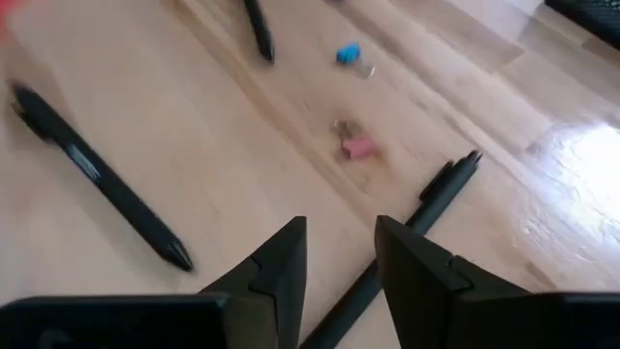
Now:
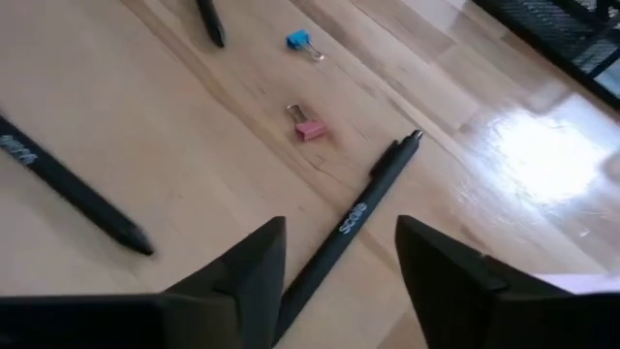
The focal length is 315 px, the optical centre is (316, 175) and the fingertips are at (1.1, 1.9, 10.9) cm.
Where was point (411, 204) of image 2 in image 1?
[466, 232]
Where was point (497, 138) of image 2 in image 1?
[574, 159]
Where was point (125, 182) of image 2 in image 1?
[173, 197]
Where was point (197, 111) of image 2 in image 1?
[243, 127]
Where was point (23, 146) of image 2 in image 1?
[88, 161]
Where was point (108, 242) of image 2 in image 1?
[152, 256]
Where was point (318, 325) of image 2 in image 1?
out of view
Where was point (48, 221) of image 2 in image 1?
[104, 233]
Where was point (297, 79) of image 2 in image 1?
[346, 94]
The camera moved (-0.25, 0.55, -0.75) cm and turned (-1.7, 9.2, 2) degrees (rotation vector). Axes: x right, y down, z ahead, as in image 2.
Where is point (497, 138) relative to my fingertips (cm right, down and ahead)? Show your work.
Same point in image 1: (574, 159)
Lens distortion: small
With the camera's turn undone = (574, 159) rotated by (1.7, -9.2, -2) degrees = (498, 145)
Disparity in y = 145 - 138 = 7 px, too small to triangulate
Depth ~ 20.2 cm
Right of the camera = (x - centre x) * depth / focal length = (497 - 316) * 20.2 / 315 = 11.6 cm
Down from the camera = (y - centre y) * depth / focal length = (138 - 175) * 20.2 / 315 = -2.4 cm
Offset = (right, down, depth) - fingertips = (11.6, -2.4, 20.2) - (1.1, 1.9, 10.9) = (10.5, -4.3, 9.3) cm
Between the fingers? no
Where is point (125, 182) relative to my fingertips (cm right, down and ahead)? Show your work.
Same point in image 1: (173, 197)
Lens distortion: small
With the camera's turn undone = (173, 197) rotated by (1.7, -9.2, -2) degrees = (108, 196)
Disparity in x = 108 - 125 = -17 px
Pixels from centre = 108 - 316 = -208 px
Depth = (focal length * move right - pixels from centre * move ahead) / disparity = (315 * (-0.25) - (-208) * (-0.75)) / (-17) = (-78.75 - 156) / (-17) = -234.75 / (-17) = 13.8 cm
Right of the camera = (x - centre x) * depth / focal length = (125 - 316) * 13.8 / 315 = -8.4 cm
Down from the camera = (y - centre y) * depth / focal length = (182 - 175) * 13.8 / 315 = 0.3 cm
Offset = (right, down, depth) - fingertips = (-8.4, 0.3, 13.8) - (1.1, 1.9, 10.9) = (-9.5, -1.6, 2.9) cm
Between the fingers? no
